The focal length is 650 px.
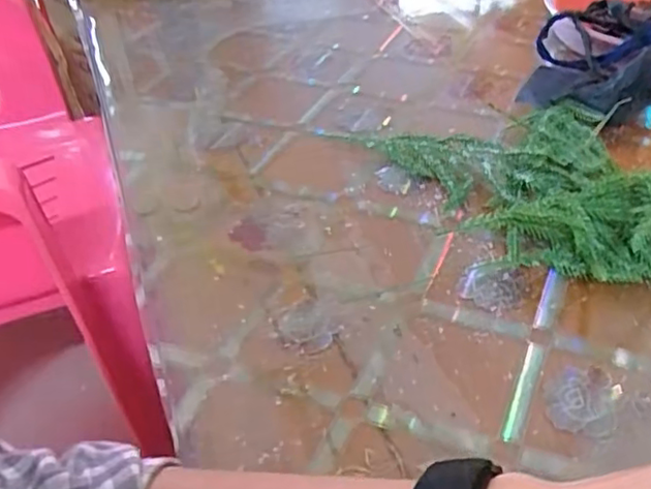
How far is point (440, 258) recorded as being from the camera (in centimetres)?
43.3

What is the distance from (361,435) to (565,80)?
38.5 centimetres

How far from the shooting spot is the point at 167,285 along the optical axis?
17.22 inches

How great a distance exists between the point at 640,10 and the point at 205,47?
47.6 cm

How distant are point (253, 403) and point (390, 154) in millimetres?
245

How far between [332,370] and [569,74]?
37.0cm

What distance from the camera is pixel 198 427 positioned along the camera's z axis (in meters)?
0.356

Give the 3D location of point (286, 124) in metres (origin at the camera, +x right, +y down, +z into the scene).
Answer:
(-0.033, -0.105, 0.568)

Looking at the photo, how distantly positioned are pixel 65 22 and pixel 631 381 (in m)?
1.038

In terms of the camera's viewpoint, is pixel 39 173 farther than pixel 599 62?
Yes

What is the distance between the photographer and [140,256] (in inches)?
18.31

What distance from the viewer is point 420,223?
46.9cm

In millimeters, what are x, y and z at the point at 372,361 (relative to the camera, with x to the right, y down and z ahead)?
(28, 67, 380)

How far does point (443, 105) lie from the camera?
22.46 inches

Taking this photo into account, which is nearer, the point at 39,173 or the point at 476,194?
the point at 476,194

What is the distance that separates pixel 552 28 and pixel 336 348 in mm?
445

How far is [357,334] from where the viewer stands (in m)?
0.395

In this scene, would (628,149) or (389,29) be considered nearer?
(628,149)

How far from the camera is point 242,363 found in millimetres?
388

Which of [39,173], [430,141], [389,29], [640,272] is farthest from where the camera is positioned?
[39,173]

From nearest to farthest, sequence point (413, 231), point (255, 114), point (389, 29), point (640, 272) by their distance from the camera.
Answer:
1. point (640, 272)
2. point (413, 231)
3. point (255, 114)
4. point (389, 29)

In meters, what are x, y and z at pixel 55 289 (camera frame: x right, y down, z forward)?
(-0.281, 0.046, 0.725)

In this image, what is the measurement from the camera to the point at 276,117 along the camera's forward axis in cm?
57.5
